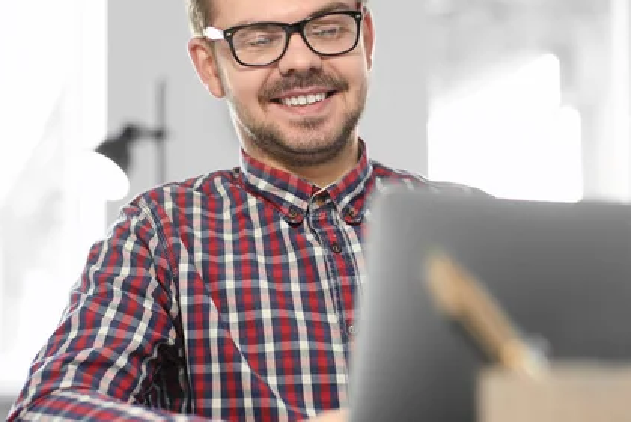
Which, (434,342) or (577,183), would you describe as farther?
(577,183)

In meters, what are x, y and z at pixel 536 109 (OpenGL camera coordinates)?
(0.92, 0.42, -4.80)

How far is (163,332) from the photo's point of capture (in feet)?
4.45

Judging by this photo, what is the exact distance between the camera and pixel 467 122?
4712 mm

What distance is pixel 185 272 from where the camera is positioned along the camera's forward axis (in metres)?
1.41

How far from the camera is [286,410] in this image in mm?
1346

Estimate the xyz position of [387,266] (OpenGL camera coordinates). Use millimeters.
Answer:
(40, -30, -634)

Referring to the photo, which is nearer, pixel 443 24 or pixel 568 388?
pixel 568 388

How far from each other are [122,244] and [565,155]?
12.1 ft

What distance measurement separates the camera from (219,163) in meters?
3.96

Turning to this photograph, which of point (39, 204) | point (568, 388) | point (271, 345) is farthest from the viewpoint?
point (39, 204)

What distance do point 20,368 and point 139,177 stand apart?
0.79 m

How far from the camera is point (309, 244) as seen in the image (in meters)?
1.47

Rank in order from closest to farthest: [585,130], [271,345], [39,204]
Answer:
[271,345], [39,204], [585,130]

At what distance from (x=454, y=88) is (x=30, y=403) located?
3.81 m

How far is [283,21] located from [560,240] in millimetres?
887

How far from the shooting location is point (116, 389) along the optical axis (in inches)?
47.9

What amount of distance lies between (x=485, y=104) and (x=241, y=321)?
349cm

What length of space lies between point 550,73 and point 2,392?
2.59 metres

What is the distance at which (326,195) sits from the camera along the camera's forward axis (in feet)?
5.01

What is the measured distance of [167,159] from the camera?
392 cm

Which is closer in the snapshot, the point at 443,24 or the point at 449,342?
the point at 449,342

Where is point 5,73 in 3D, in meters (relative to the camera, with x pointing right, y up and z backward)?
(-1.10, 0.49, -4.07)
